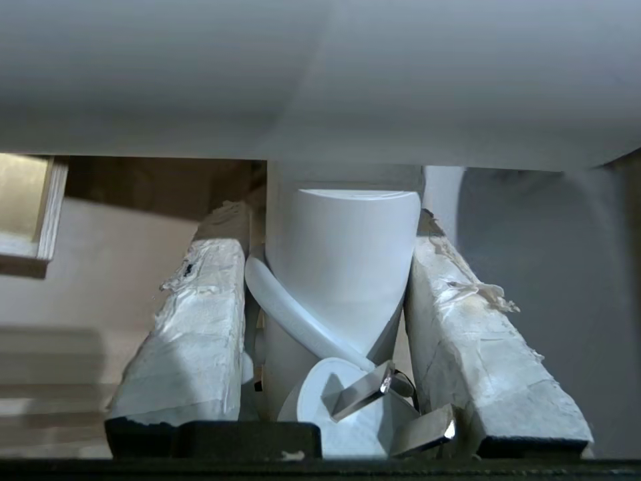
Taking depth into account, the spot at (180, 224) and the spot at (29, 199) are 218 mm apart.
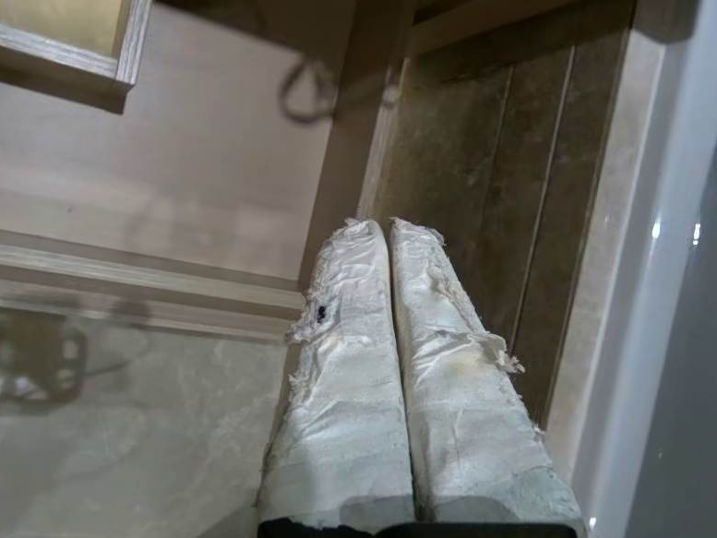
Taking depth into account, the spot at (638, 376) and the spot at (457, 216) are 243 mm apart.
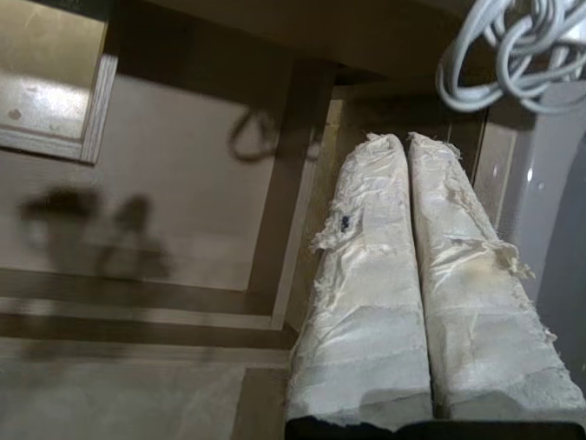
Taking depth into account, the spot at (276, 199) and the spot at (196, 344) are 219 mm apart.
